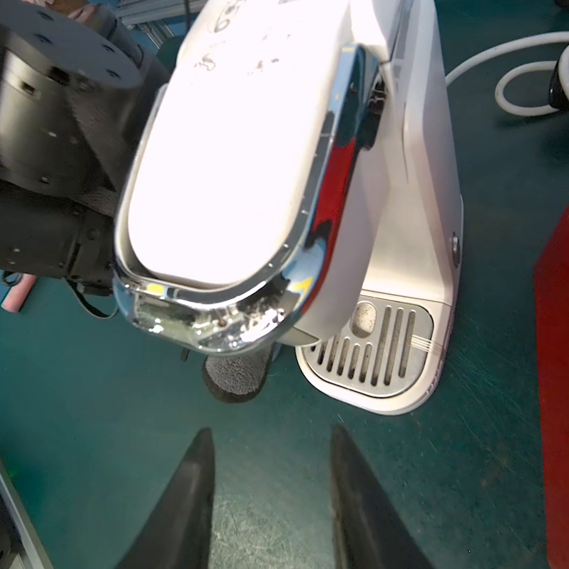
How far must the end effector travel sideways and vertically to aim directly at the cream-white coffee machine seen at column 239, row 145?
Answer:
9 mm to the left; 65 mm up
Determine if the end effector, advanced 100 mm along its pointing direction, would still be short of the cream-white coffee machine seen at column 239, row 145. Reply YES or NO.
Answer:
NO
